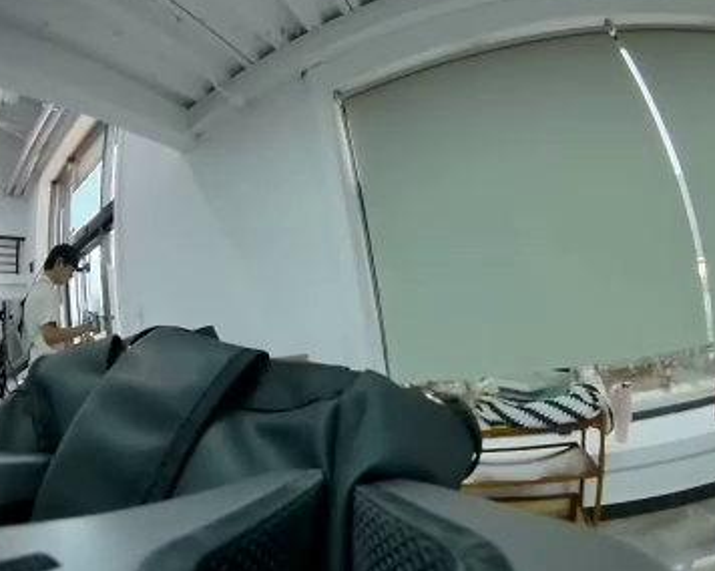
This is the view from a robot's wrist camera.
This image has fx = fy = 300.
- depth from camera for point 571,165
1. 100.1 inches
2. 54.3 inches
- 2
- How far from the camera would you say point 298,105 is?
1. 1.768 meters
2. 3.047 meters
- 1
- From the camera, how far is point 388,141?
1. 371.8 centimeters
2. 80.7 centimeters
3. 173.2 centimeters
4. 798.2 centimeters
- 3
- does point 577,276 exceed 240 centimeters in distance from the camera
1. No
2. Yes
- 1
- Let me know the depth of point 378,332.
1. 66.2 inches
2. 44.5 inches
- 1
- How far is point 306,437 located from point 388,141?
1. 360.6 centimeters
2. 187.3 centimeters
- 2
